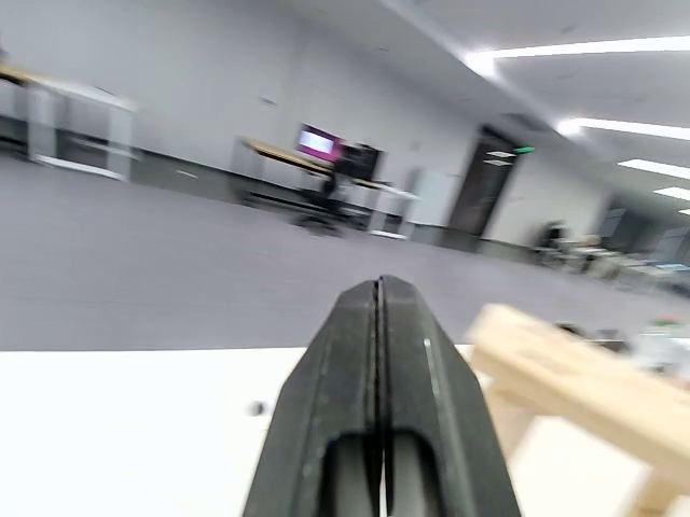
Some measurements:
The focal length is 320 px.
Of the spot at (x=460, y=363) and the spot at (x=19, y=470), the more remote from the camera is the spot at (x=19, y=470).
